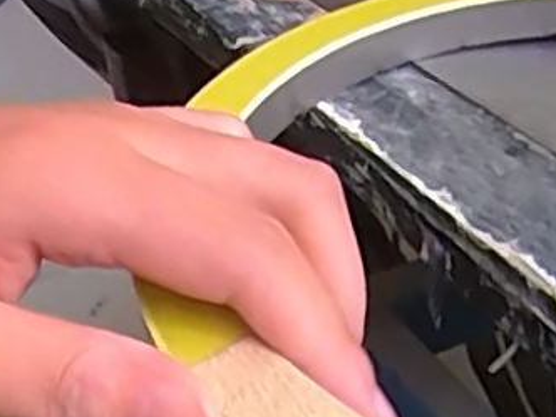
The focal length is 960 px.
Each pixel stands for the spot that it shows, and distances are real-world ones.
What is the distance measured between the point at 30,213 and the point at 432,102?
146 mm

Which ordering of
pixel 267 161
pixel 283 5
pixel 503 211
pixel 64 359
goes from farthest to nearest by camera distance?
pixel 283 5 > pixel 503 211 > pixel 267 161 > pixel 64 359

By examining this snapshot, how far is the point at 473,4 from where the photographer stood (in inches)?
11.89

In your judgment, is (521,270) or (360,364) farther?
(521,270)

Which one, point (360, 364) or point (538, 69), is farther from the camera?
point (538, 69)

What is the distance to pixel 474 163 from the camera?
25.4 cm

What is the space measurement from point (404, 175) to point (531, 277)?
0.050m

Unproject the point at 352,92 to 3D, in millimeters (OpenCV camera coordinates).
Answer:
(23, -35, 289)

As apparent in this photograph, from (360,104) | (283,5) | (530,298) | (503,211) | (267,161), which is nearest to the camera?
(267,161)

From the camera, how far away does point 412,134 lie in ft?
0.882

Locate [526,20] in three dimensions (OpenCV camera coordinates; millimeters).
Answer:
(80, -60, 303)

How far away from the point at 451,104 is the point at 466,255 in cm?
6.8

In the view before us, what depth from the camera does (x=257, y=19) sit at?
33.8 centimetres

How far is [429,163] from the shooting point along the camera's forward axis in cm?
25.6

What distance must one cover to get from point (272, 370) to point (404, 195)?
86 mm

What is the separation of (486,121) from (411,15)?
0.155 feet

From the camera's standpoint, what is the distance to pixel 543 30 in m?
0.306

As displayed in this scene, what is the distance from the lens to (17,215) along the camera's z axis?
17.3cm

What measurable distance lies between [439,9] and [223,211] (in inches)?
5.83

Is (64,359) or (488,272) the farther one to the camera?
(488,272)

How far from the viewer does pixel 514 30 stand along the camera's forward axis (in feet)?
1.002

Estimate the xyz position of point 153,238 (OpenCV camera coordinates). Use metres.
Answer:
(-0.022, 0.005, 0.173)

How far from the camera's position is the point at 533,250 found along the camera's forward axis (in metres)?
0.221
